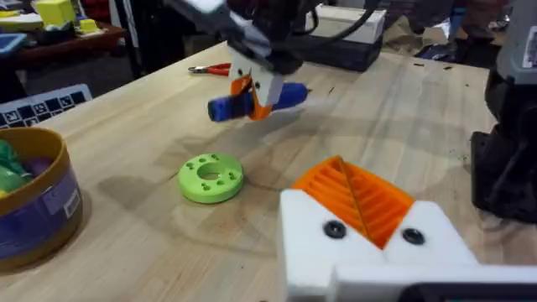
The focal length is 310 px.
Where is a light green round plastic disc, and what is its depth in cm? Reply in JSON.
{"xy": [210, 175], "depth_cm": 43.6}
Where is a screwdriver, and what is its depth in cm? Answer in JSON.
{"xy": [228, 108], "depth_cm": 46.2}
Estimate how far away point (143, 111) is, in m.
0.601
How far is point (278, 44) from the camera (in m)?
0.392
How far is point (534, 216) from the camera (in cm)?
37.3
